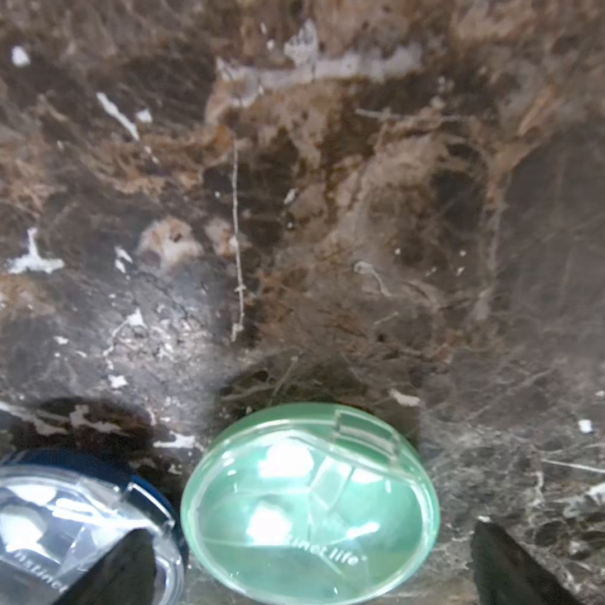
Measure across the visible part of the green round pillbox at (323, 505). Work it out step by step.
True size ≈ 7.2 cm
Edges: (181, 505), (437, 505)
Apparent size = 437 − 181 = 256 px
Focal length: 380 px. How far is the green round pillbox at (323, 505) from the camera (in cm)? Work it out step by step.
Depth = focal length × true size / apparent size = 380 × 7.2 / 256 = 10.7 cm
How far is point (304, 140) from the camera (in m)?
0.084
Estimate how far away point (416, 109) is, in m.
0.081
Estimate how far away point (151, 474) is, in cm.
12.7
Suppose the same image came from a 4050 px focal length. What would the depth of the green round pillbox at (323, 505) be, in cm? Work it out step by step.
Depth = focal length × true size / apparent size = 4050 × 7.2 / 256 = 113.9 cm
